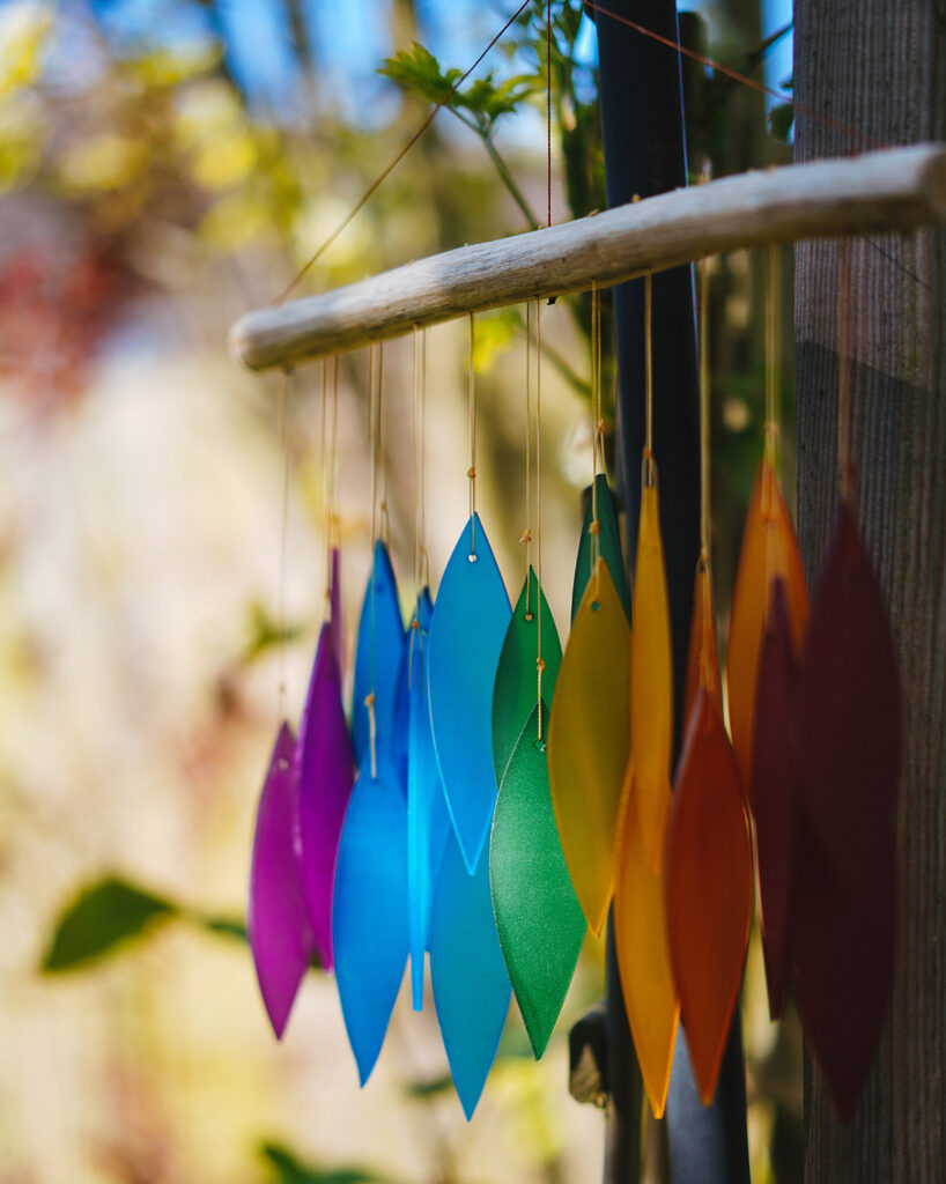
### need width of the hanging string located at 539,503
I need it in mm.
1 mm

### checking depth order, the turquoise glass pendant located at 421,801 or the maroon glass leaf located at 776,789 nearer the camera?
the maroon glass leaf

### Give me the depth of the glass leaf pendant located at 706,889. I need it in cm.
29.9 cm

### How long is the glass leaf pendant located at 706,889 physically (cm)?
10.2 cm

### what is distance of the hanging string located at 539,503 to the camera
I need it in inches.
13.0 in

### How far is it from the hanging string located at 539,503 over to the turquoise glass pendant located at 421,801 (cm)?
10.1 cm

